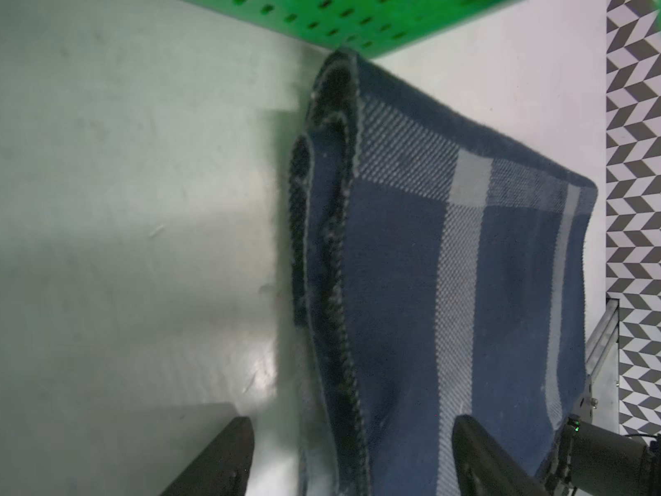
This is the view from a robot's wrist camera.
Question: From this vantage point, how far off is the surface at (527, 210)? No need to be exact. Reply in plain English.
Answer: The depth of the surface at (527, 210) is 17 cm.

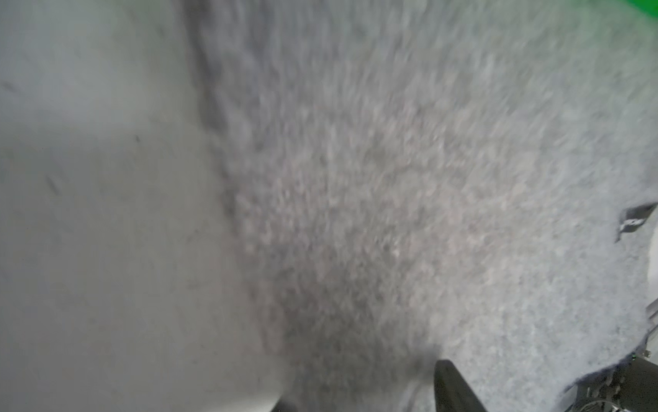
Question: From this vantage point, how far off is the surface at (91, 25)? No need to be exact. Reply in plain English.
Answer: The depth of the surface at (91, 25) is 7 cm.

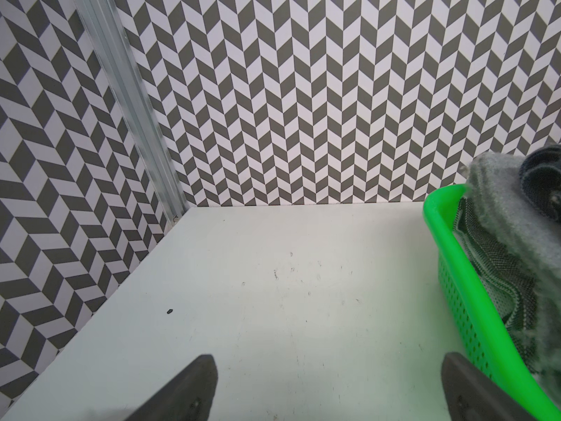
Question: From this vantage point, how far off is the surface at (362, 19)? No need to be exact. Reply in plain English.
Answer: The depth of the surface at (362, 19) is 34 cm.

